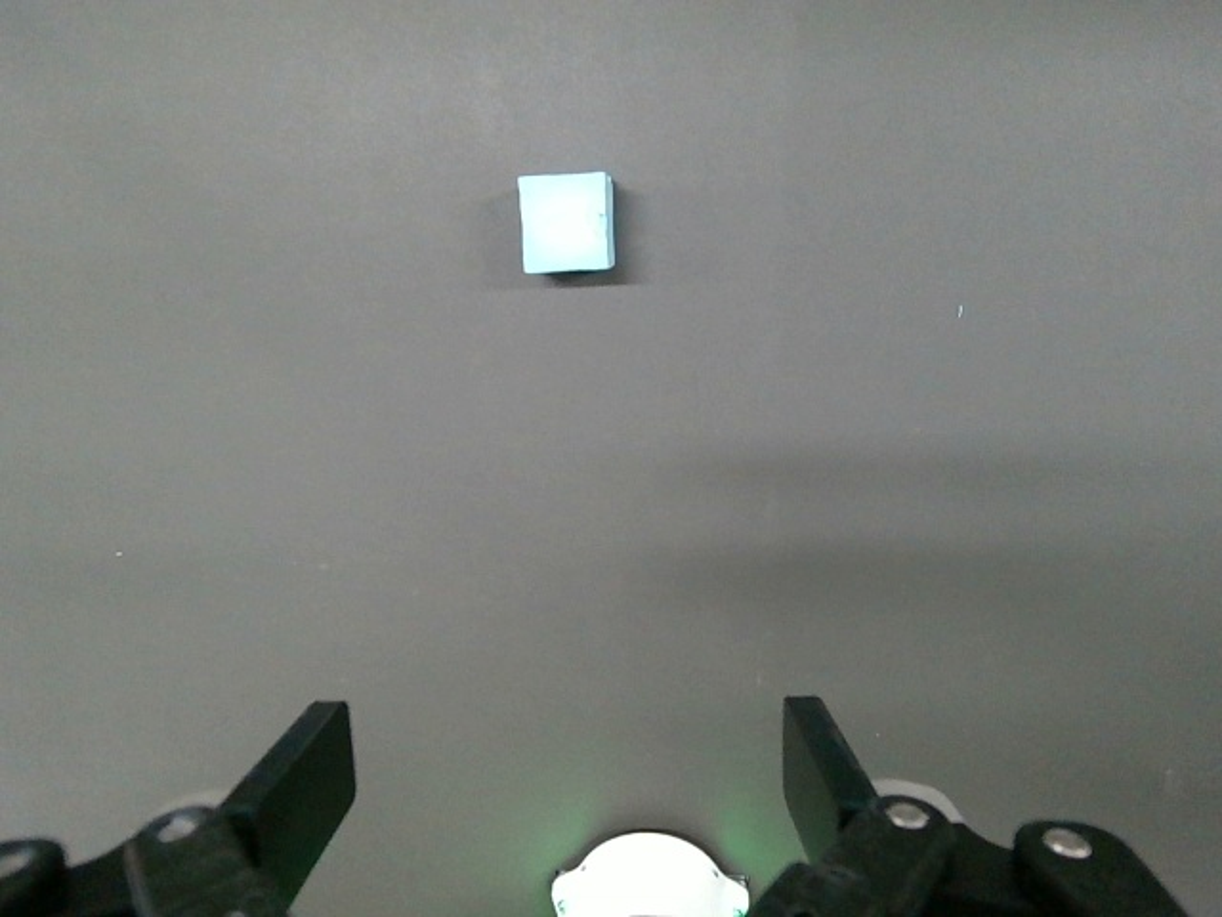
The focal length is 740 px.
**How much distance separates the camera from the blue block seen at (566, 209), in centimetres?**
Approximately 47.7 centimetres.

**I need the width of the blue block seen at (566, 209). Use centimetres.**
I'd estimate 5.9 centimetres.

